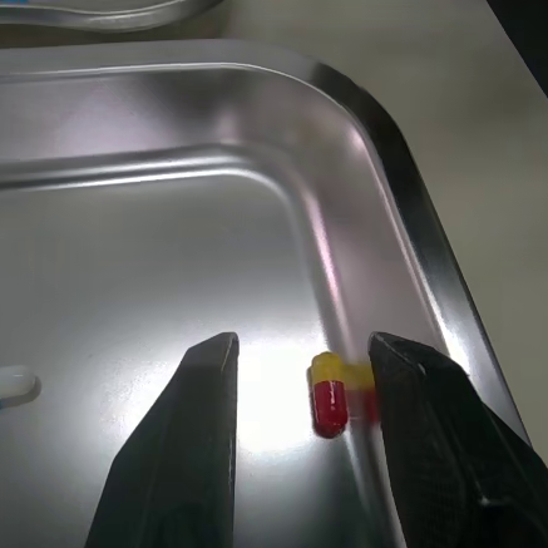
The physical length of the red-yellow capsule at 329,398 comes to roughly 2.0 cm.
